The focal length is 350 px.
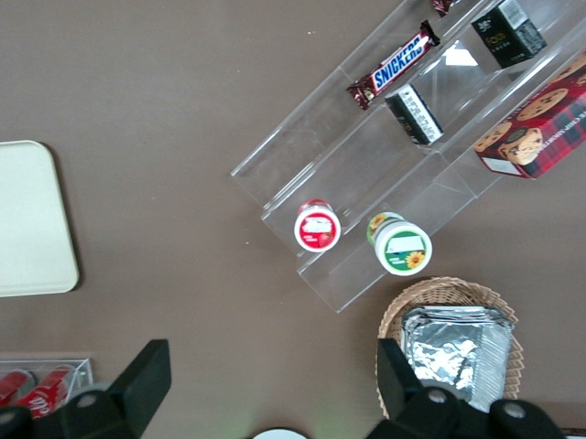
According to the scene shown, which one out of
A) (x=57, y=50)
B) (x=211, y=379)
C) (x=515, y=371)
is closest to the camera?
(x=57, y=50)

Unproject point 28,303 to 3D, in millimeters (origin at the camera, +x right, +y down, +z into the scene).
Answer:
(-491, 153, 639)

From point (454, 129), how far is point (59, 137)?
60.6 centimetres

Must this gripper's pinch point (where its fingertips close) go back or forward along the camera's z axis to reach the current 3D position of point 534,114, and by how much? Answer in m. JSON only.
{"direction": "forward", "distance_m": 0.204}

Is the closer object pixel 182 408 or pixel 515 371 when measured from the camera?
pixel 515 371

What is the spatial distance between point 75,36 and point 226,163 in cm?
30.2

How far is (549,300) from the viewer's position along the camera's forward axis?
612mm

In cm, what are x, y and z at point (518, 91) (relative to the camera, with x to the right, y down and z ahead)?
(26.2, -15.2, 41.3)

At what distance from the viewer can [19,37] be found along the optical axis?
54.7cm

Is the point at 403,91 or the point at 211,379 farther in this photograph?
the point at 211,379

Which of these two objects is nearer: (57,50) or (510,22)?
(510,22)

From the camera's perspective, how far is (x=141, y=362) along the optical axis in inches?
4.62

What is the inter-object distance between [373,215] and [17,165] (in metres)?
0.588

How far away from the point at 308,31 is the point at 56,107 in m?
0.422

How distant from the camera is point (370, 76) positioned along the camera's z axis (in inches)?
19.72

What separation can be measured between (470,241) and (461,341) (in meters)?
0.164

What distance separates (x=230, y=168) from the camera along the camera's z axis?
580mm

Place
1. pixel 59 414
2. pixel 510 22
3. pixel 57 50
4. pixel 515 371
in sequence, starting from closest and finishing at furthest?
pixel 59 414, pixel 510 22, pixel 57 50, pixel 515 371

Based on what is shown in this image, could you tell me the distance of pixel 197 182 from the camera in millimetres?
586

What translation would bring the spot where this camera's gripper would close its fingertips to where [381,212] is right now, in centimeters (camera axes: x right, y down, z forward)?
(11.5, -6.3, 28.8)

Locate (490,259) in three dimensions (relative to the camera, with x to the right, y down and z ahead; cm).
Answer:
(33.0, 6.7, 60.0)

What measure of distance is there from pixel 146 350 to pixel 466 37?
0.588m

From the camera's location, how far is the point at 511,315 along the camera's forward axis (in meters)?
0.555

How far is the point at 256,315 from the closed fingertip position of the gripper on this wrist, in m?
0.496

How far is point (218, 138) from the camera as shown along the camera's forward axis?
57.0 cm

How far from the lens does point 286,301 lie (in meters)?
0.626

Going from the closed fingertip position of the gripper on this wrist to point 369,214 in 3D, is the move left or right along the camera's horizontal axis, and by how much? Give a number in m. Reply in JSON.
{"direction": "right", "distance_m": 0.100}
